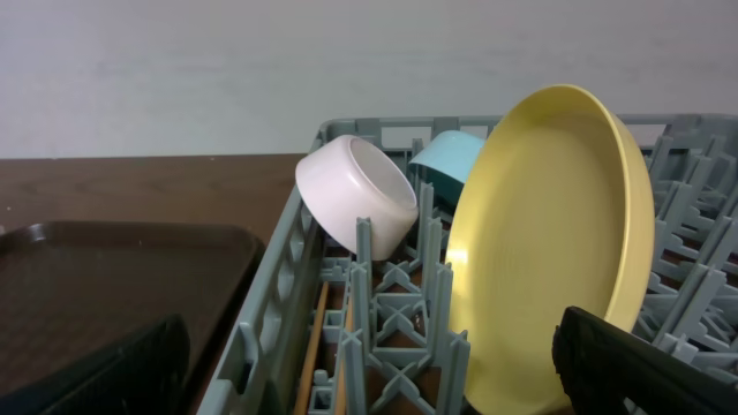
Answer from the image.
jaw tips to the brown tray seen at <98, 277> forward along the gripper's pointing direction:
9.1 inches
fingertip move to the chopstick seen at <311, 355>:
left 1.5 inches, down 5.3 inches, forward 4.9 inches
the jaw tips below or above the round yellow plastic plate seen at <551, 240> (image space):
below
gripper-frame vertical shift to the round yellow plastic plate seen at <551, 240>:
down 1.5 inches
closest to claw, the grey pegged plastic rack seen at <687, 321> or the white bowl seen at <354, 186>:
the white bowl
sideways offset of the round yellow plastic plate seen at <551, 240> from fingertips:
right 4.3 inches
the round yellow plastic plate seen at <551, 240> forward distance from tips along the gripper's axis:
4.7 inches
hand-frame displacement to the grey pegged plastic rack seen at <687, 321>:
right 8.2 inches, down 3.8 inches, forward 4.6 inches
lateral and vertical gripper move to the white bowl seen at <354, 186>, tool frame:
left 0.4 inches, down 1.4 inches
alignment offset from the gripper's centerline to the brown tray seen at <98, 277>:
left 10.5 inches, down 5.7 inches
